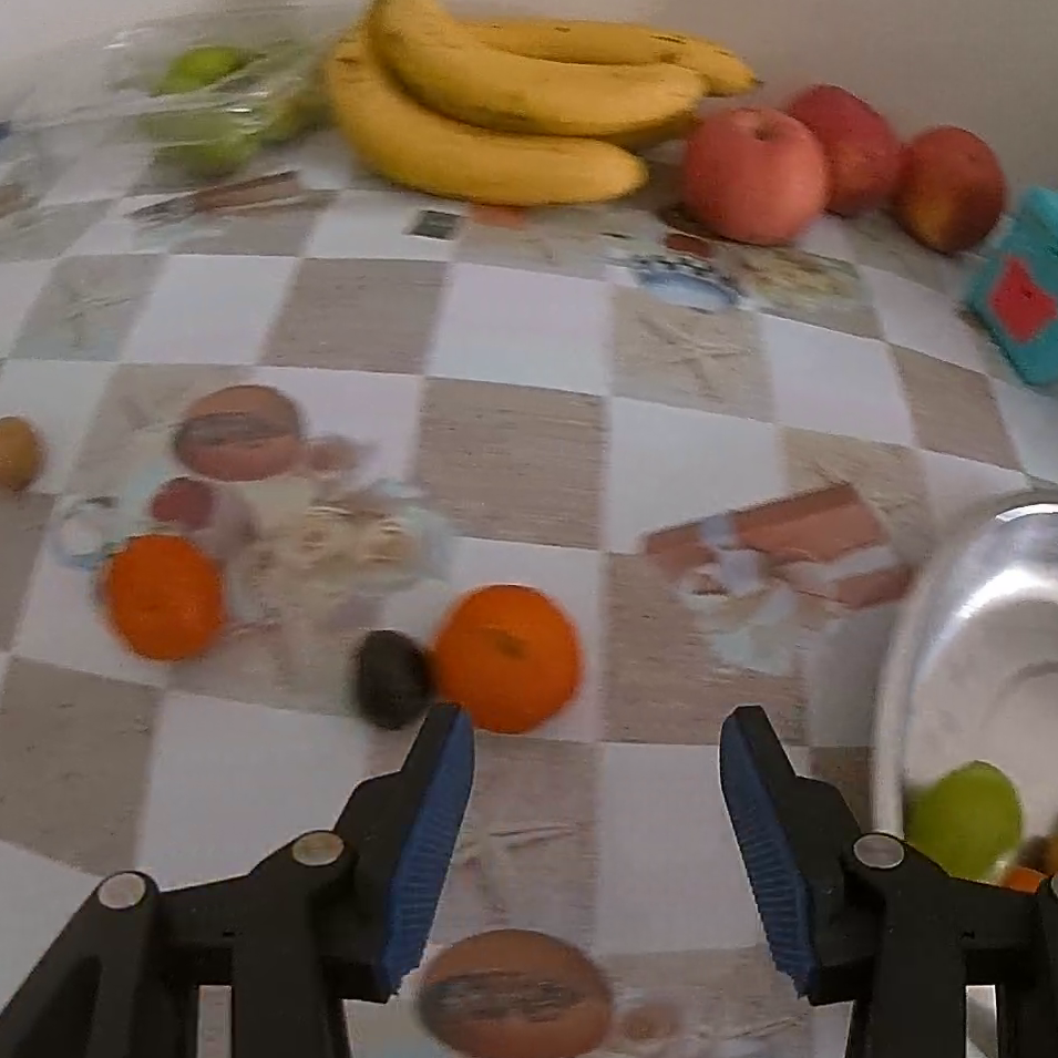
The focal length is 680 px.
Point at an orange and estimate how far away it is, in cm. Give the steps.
Pixel: (507, 658)
Opposite edges: (455, 609), (562, 706)
Size in pixels = √((562 - 455)² + (706 - 609)²) = 144 px
Real size ≈ 3.7 cm
Distance from the camera = focal length × real size / size in pixels = 680 × 3.7 / 144 = 17.5 cm
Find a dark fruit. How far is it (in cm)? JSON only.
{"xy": [390, 678], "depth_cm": 16.9}
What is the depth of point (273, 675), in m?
0.183
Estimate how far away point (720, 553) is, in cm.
22.5
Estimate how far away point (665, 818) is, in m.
0.183
